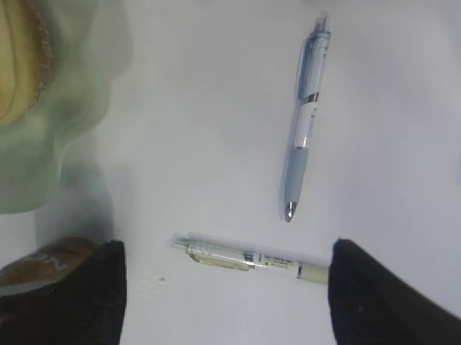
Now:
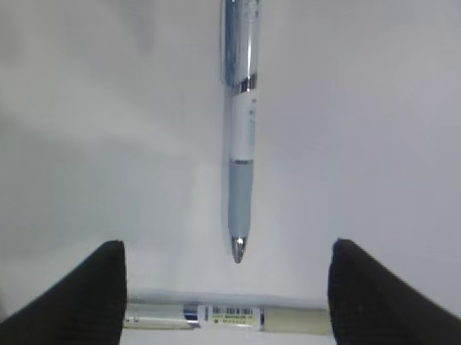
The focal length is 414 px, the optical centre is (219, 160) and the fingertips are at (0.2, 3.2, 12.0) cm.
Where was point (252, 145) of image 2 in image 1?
[310, 138]
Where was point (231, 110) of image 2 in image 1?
[299, 113]
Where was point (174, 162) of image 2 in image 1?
[253, 145]
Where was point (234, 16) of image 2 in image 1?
[309, 56]
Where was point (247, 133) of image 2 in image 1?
[307, 129]
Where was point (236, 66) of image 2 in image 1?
[306, 87]
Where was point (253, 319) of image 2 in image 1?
[293, 267]
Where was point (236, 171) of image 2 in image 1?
[296, 154]
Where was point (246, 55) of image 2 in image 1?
[314, 80]
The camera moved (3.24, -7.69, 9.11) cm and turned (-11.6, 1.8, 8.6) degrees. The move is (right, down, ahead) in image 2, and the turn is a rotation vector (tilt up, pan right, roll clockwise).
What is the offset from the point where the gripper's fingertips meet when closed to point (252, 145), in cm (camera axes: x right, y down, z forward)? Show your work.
Same point in image 1: (310, 138)
Lens distortion: small
With the camera's turn undone = (310, 138) rotated by (11.6, -1.8, -8.6) degrees = (289, 40)
Parallax in y = 40 - 145 = -105 px
Pixels from centre = 40 - 160 = -120 px
Depth = (focal length · move down - pixels from centre · move ahead) / parallax = (414 · (-7.69) - (-120) · 9.11) / (-105) = (-3183.66 - (-1093.2)) / (-105) = -2090.46 / (-105) = 19.9 cm
Right of the camera = (x - centre x) · depth / focal length = (252 - 219) · 19.9 / 414 = 1.6 cm
Down from the camera = (y - centre y) · depth / focal length = (145 - 160) · 19.9 / 414 = -0.7 cm
From the fingertips = (right, down, depth) - fingertips = (1.6, -0.7, 19.9) - (0.2, 3.2, 12.0) = (1.4, -3.9, 7.9) cm
If I closed now, would that point be between the fingertips? no
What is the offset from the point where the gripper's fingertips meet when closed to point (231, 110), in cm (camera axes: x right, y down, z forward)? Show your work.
Same point in image 1: (299, 113)
Lens distortion: small
With the camera's turn undone = (299, 113) rotated by (11.6, -1.8, -8.6) degrees = (274, 14)
Parallax in y = 14 - 110 = -96 px
Pixels from centre = 14 - 160 = -146 px
Depth = (focal length · move down - pixels from centre · move ahead) / parallax = (414 · (-7.69) - (-146) · 9.11) / (-96) = (-3183.66 - (-1330.06)) / (-96) = -1853.6 / (-96) = 19.3 cm
Right of the camera = (x - centre x) · depth / focal length = (231 - 219) · 19.3 / 414 = 0.6 cm
Down from the camera = (y - centre y) · depth / focal length = (110 - 160) · 19.3 / 414 = -2.3 cm
From the fingertips = (right, down, depth) - fingertips = (0.6, -2.3, 19.3) - (0.2, 3.2, 12.0) = (0.4, -5.5, 7.3) cm
If I closed now, would that point be between the fingertips? no
